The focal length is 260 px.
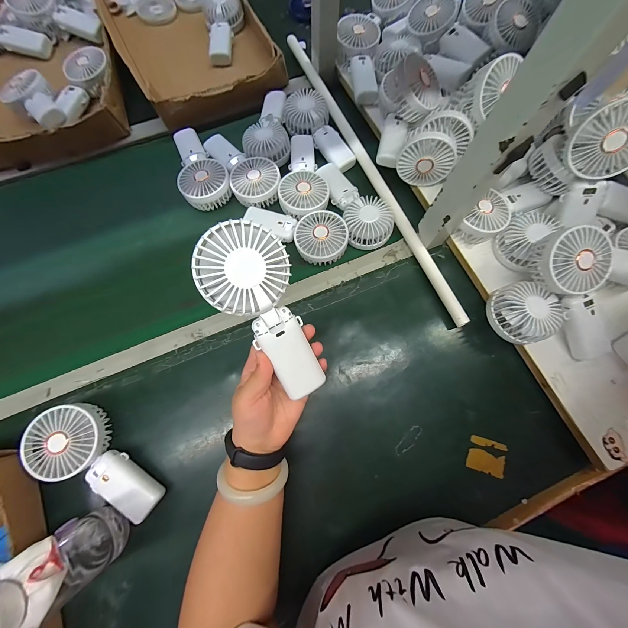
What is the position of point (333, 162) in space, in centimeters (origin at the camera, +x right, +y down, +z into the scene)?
(3.8, -28.7, 50.2)

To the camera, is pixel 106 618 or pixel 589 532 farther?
pixel 589 532

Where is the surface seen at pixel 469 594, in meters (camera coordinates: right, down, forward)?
(0.113, 0.203, 0.191)

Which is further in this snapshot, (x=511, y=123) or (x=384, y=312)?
(x=384, y=312)

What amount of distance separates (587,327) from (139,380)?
63.7 cm

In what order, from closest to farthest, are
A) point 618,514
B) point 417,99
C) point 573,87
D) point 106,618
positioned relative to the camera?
point 573,87 < point 106,618 < point 417,99 < point 618,514

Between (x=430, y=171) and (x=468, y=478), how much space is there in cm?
46.3

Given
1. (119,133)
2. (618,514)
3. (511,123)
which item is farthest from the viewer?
(618,514)

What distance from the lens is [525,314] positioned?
36.0 cm

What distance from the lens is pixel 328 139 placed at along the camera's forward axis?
505mm

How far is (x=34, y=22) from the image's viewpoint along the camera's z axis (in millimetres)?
561

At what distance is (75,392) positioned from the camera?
0.394 meters

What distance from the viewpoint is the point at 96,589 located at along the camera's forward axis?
322mm

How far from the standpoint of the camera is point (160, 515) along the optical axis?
0.351m

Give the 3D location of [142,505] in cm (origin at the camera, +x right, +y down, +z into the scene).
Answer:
(-21.2, 23.7, 32.6)

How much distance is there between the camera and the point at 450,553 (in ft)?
0.729

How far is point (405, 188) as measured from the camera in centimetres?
47.7

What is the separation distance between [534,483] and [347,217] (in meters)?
0.475

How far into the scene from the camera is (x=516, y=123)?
0.777 feet

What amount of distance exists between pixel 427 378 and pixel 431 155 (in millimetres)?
344

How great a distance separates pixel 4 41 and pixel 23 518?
89.3cm

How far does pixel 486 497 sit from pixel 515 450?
79 millimetres
